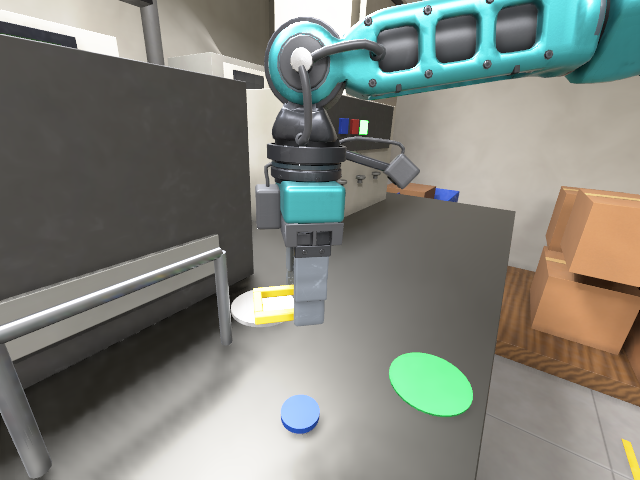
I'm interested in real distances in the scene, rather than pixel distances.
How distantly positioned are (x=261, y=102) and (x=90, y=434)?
91.3 centimetres

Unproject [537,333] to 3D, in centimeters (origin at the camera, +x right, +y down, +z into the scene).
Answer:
(129.7, 55.8, 179.7)

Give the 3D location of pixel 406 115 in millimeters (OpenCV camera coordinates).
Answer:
(891, -1282, 3102)

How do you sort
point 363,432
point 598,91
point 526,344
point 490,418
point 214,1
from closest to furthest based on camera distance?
point 363,432
point 490,418
point 526,344
point 598,91
point 214,1

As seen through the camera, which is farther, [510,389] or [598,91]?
[598,91]

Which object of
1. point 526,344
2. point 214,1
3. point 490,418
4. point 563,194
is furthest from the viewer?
point 214,1

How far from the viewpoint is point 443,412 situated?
15.14 inches

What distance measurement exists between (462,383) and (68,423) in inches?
19.88

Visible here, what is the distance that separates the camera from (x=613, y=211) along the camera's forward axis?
1337 mm

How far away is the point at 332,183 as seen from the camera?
247 millimetres

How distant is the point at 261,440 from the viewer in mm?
344

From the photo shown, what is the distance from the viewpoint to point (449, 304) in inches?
24.93

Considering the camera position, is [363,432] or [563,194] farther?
[563,194]

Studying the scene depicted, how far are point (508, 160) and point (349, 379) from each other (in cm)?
298.6

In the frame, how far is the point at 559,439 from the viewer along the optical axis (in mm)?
1277

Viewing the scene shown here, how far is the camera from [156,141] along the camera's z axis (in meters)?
0.467

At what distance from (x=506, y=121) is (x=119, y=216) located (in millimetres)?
3118

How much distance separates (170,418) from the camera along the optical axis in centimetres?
36.5

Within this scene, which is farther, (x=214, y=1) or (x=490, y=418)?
(x=214, y=1)

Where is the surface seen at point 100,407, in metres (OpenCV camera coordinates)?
(-0.273, 0.208, 0.375)

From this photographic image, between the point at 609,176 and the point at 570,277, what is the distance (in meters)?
1.334

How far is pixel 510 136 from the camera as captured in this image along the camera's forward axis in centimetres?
267.6

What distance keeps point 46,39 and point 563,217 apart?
289.8 centimetres
